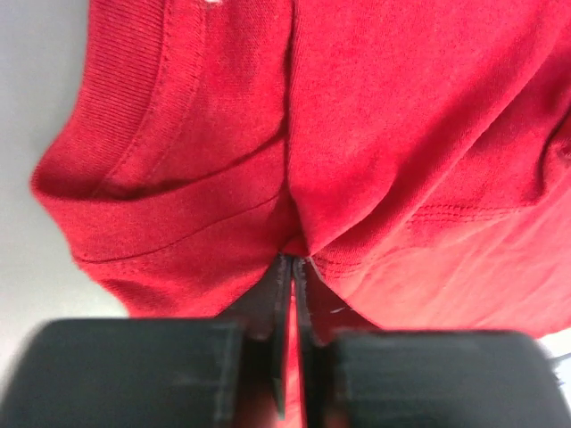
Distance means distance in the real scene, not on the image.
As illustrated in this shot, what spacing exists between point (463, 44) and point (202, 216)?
0.113 m

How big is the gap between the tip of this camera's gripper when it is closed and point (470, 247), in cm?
12.4

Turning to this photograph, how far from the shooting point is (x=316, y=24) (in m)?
0.098

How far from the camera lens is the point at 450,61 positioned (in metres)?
0.129

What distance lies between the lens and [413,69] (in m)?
0.123

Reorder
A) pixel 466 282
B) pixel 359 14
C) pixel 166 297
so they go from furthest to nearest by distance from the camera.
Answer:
pixel 466 282, pixel 166 297, pixel 359 14

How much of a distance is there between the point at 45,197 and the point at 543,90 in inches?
7.99

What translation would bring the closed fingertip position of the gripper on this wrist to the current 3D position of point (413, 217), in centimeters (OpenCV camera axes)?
(5.8, -1.8, 1.8)

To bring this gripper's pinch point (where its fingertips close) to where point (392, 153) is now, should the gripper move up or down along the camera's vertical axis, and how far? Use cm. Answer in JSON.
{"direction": "up", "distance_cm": 4.3}

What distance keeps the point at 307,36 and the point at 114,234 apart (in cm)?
8.1

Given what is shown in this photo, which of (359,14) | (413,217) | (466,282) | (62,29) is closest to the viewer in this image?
(62,29)

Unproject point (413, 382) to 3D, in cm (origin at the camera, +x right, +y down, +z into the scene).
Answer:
(1.1, 1.5, 3.0)

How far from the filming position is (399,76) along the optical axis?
0.399 feet

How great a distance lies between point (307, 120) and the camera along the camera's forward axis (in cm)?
11.4

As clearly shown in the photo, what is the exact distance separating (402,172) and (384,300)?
0.094 m

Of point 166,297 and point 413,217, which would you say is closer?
point 166,297

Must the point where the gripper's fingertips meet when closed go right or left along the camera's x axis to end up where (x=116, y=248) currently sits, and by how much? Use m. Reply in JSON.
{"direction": "left", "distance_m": 0.053}

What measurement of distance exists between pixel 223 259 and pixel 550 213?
0.223m

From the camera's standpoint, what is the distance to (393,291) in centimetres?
20.3

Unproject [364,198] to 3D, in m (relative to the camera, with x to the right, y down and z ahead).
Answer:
(0.028, -0.006, 0.132)

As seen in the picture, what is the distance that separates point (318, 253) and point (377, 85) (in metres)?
0.066

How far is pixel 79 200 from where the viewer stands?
0.308 feet

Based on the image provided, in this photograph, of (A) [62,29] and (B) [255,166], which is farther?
(B) [255,166]

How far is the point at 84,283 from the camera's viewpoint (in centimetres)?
11.8

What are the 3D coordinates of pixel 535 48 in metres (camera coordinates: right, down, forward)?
(0.099, -0.067, 0.139)

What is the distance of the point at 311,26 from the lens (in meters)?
0.098

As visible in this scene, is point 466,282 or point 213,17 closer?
point 213,17
